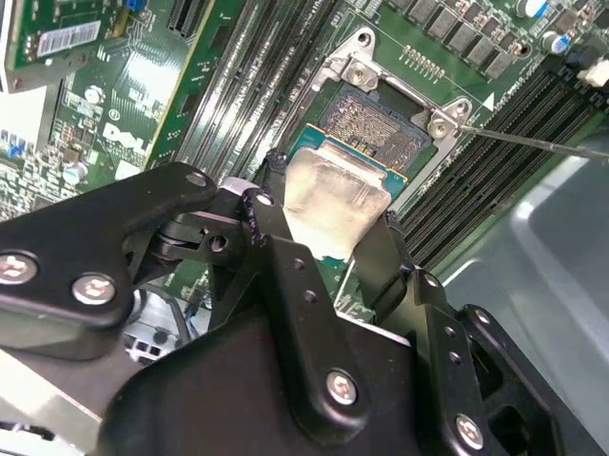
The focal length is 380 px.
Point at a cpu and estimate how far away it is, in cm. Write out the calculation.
Pixel: (338, 199)
Edge pixels: (286, 175), (372, 224)
Apparent span = sqrt((372 - 286)**2 + (224 - 175)**2) = 99 px
True span ~ 4.0 cm
Depth = focal length * true span / apparent span = 380 * 4.0 / 99 = 15.4 cm
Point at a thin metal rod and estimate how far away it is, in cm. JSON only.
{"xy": [532, 142], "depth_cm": 13.3}
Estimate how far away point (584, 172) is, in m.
0.181
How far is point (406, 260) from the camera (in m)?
0.130
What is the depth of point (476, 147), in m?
0.181
